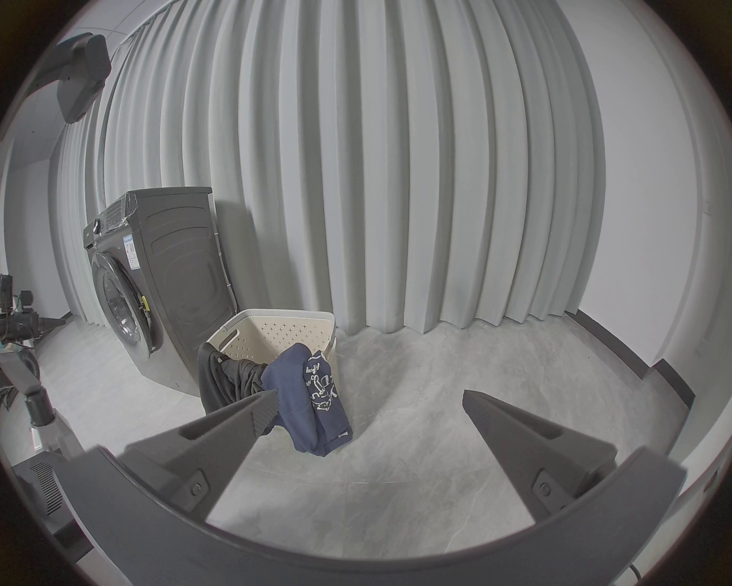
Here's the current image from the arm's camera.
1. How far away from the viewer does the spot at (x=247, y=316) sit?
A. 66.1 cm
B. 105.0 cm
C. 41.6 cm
A. 66.1 cm
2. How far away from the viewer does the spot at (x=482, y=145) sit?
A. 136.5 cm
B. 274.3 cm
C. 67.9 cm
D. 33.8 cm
C. 67.9 cm
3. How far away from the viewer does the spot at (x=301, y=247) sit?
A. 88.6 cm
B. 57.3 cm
A. 88.6 cm
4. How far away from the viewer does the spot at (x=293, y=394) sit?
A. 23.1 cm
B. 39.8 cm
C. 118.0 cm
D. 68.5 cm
B. 39.8 cm
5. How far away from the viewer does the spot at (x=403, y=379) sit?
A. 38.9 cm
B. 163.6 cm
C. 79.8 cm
C. 79.8 cm
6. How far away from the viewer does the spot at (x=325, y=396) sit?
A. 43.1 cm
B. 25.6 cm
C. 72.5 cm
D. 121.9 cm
A. 43.1 cm
